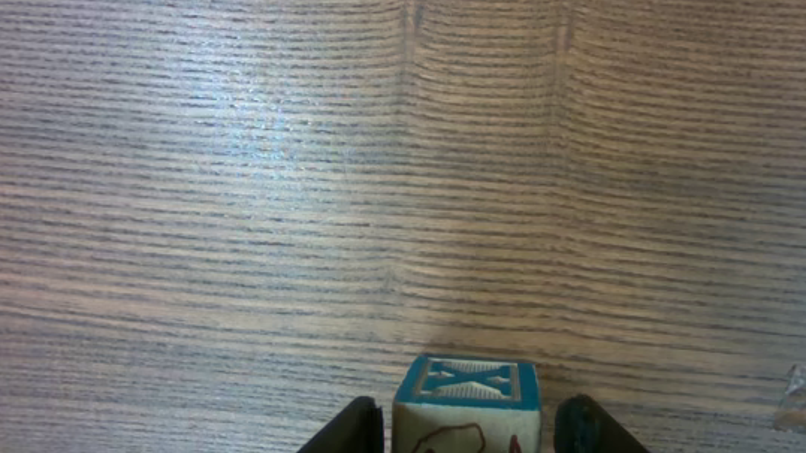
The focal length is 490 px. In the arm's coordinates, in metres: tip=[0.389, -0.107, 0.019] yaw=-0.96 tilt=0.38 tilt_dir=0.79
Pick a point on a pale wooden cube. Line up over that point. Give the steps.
Pale wooden cube: at (464, 383)
Going straight down, the gripper lands at: (472, 422)
Gap right in the image ≈ -0.002 m
Gap up in the image ≈ 0.004 m
Image right, in the arm's axes = (cos(yaw), sin(yaw)) = (cos(-0.96), sin(-0.96)) = (0.574, -0.819)
Image up, in the arm's axes = (-sin(yaw), cos(yaw)) = (0.819, 0.574)
Move = gap right × image right + gap up × image up = -0.002 × (0.574, -0.819) + 0.004 × (0.819, 0.574) = (0.002, 0.004) m
Target = tip + move = (0.389, -0.107) + (0.002, 0.004) = (0.391, -0.103) m
Distance to move = √(0.002² + 0.004²) = 0.004 m
Lined up before the move (within 0.02 m)? 0.004 < 0.02, so yes
